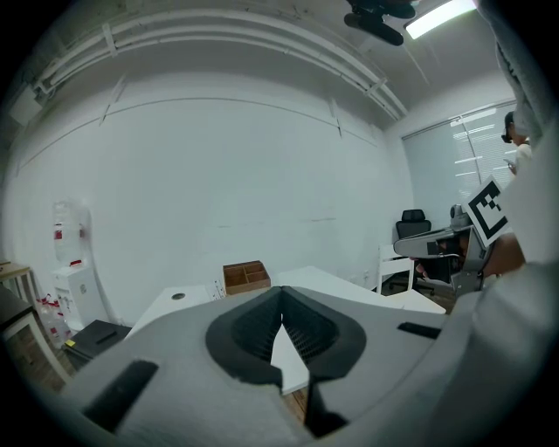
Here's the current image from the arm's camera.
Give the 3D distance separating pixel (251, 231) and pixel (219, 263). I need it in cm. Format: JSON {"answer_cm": 30.4}
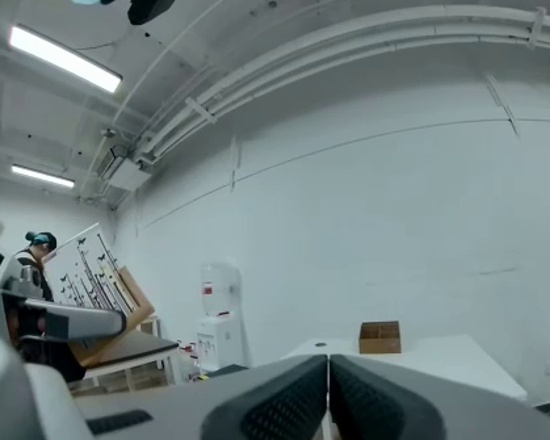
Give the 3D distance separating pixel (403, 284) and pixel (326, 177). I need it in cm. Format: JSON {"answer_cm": 97.5}
